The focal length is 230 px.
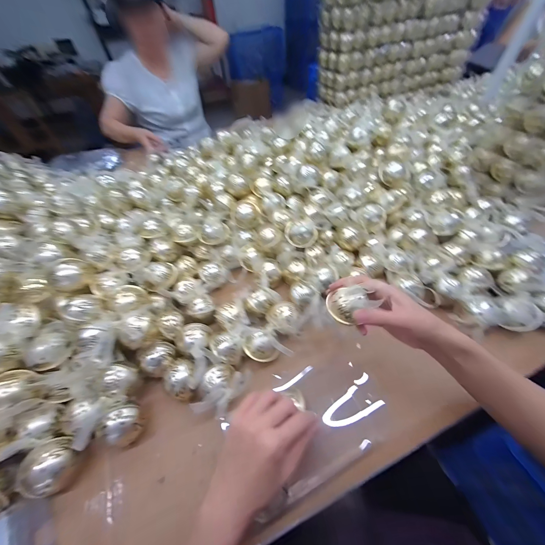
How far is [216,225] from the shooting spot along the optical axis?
47.7 centimetres

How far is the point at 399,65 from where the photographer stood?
1006mm

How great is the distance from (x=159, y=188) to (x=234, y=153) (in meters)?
0.250

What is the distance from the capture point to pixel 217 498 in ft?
0.753

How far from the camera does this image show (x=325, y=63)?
966 millimetres

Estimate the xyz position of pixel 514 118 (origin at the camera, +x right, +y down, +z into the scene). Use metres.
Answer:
(0.550, -0.349, 0.522)

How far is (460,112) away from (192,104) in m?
1.126

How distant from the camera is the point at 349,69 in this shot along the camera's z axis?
3.011 ft

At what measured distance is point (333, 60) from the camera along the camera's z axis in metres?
0.914

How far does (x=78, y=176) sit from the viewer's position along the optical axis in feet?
2.345

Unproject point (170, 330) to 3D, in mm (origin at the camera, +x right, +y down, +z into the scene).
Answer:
(-172, 98, 386)

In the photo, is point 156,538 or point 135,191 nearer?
point 156,538

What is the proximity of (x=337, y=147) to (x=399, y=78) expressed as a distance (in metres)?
0.859

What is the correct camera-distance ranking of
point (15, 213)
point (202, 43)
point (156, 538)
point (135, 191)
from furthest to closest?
point (202, 43), point (135, 191), point (15, 213), point (156, 538)

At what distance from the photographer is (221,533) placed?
21.0 centimetres

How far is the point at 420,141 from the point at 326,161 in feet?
1.091

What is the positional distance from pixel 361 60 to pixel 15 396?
1395 mm

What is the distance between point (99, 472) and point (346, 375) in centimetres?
37.5

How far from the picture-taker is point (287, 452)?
0.238m

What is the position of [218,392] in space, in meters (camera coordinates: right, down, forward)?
(-0.074, 0.165, 0.315)

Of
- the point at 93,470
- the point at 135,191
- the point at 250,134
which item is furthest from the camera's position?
the point at 250,134

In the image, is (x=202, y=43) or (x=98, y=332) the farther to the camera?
(x=202, y=43)

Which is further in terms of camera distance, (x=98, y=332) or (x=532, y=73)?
(x=532, y=73)
